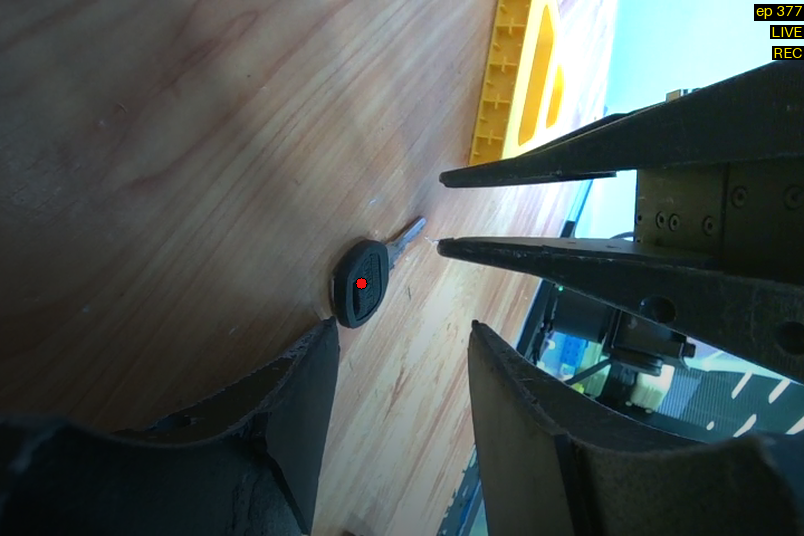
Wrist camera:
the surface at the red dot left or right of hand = Left
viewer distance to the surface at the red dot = 15.4 centimeters
